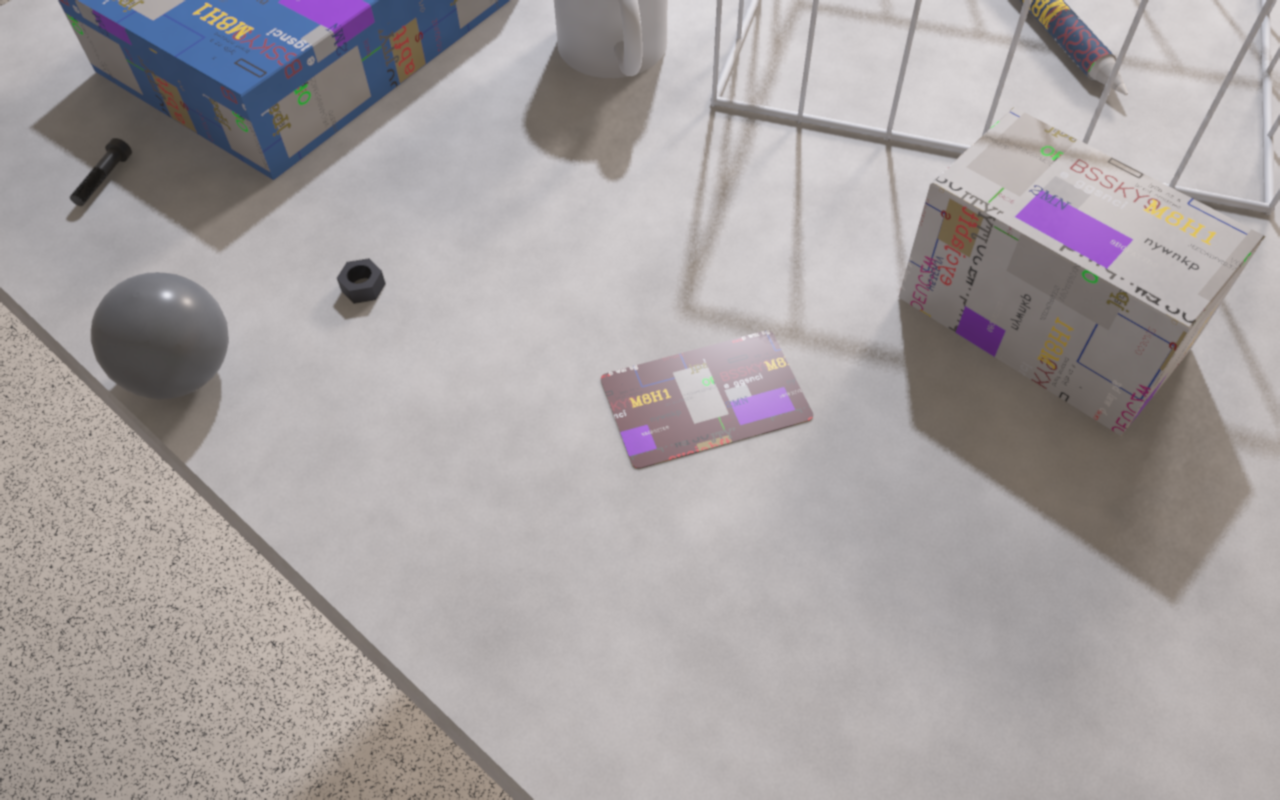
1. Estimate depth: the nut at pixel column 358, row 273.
21.3 in.
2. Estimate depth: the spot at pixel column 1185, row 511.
18.2 in.
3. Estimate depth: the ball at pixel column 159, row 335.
18.2 in.
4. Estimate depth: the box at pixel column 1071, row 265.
17.5 in.
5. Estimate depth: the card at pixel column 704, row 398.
19.6 in.
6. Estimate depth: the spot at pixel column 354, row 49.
23.0 in.
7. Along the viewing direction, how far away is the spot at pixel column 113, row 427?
63.4 in.
